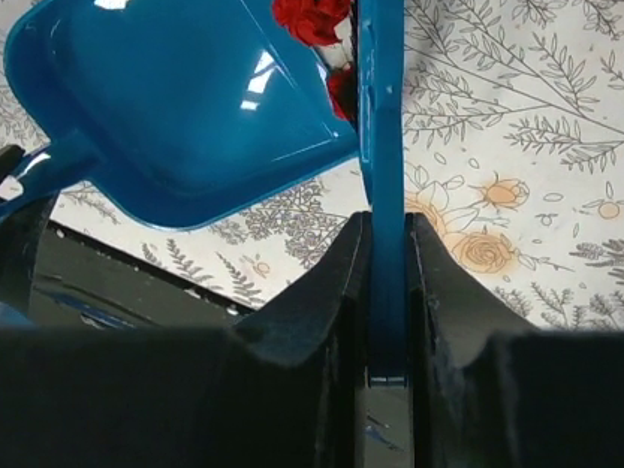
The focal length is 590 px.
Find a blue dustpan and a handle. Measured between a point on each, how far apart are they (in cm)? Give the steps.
Blue dustpan: pixel (162, 78), depth ≈ 26.5 cm
Handle: pixel (59, 166), depth ≈ 26.0 cm
Difference in the image plane ≈ 6.0 cm
Depth difference = 26.5 − 26.0 = 0.5 cm
Distance = √(difference in the image plane² + depth difference²) = √(6.0² + 0.5²) = 6.0 cm
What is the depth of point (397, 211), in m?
0.12
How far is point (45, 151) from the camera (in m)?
0.26
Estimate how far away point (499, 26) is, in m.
0.23
